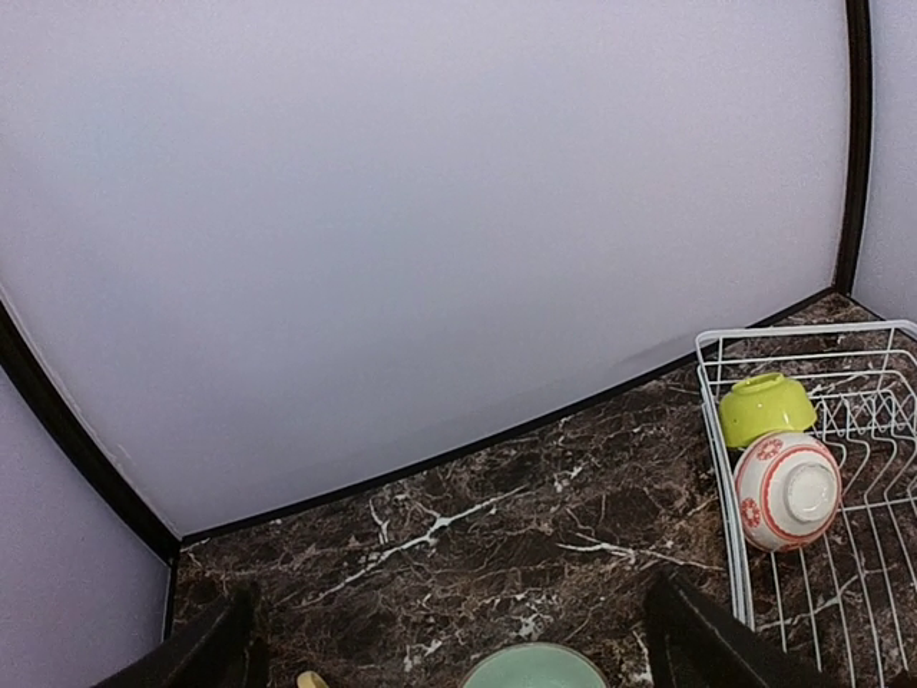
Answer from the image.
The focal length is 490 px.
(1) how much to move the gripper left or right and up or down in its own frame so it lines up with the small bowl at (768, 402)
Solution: Shift 30.5 cm right and 12.4 cm down.
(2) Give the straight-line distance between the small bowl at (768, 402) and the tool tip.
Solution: About 43.5 cm straight-line.
